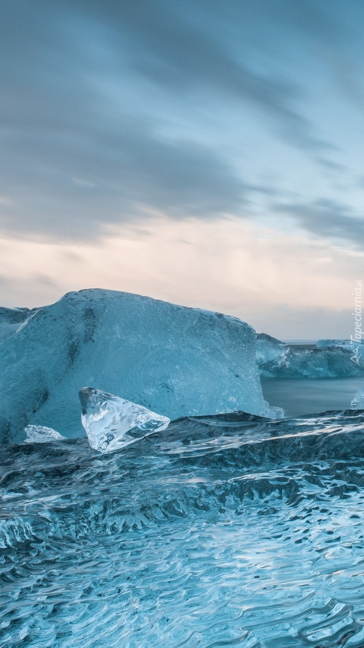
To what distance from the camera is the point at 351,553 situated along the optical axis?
1.43 m

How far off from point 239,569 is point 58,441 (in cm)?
223

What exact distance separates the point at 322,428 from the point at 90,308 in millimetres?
3229

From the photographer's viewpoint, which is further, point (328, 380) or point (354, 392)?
point (328, 380)

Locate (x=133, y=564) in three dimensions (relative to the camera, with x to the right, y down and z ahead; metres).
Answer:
(-0.14, 0.71, 1.51)

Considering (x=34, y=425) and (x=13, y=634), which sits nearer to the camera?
(x=13, y=634)

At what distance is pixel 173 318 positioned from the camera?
18.0 feet

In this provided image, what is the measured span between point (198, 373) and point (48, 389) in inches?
58.7

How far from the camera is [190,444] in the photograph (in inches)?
110

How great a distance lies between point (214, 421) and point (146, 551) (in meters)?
1.72

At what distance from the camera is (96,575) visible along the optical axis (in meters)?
1.45

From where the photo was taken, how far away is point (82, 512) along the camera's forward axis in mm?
1968

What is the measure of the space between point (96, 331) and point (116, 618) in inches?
162

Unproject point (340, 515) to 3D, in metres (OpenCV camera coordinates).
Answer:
(0.54, 0.65, 1.71)

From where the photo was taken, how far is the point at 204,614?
1.21 meters

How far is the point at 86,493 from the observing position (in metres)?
2.17

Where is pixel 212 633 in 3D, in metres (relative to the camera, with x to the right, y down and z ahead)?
(0.07, 0.70, 1.14)

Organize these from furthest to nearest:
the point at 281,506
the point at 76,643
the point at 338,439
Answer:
1. the point at 338,439
2. the point at 281,506
3. the point at 76,643

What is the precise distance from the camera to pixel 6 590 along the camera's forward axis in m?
1.41

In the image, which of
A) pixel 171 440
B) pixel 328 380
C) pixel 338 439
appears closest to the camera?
pixel 338 439

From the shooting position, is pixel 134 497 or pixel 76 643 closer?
pixel 76 643

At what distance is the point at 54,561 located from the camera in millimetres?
1612

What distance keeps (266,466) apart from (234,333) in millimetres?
3395
